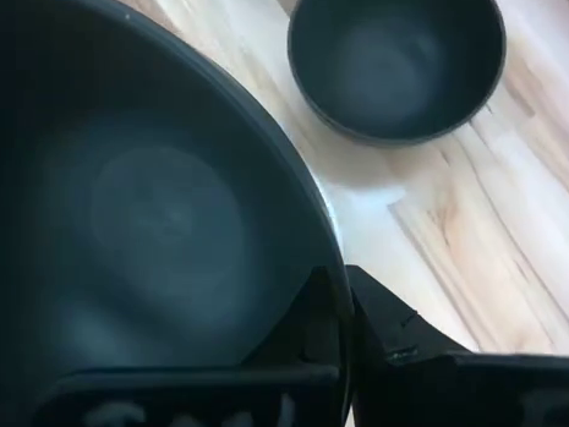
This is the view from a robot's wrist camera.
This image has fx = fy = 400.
From where this photo was taken, how far away is the surface at (332, 187)? Measure in cm. about 33.7 centimetres
Is the surface at (63, 229) or the surface at (333, 196) the nearer one? the surface at (63, 229)
Which is more close to camera, the surface at (20, 284) or the surface at (375, 155)? the surface at (20, 284)
i need the depth for the surface at (50, 354)
Measure in cm. about 14.8 centimetres
Judging from the image, how far is the surface at (333, 196) from the surface at (375, 155)? Measure in cm. about 5.0 centimetres
How far apart, point to point, are the surface at (56, 268) and the surface at (20, 284)? Measure in cm. about 1.4 centimetres
How far is it from the surface at (332, 187) over to the surface at (63, 229)? Measure in cm. about 22.6 centimetres
Depth to the surface at (56, 268), please. Measure in cm. about 15.2 centimetres
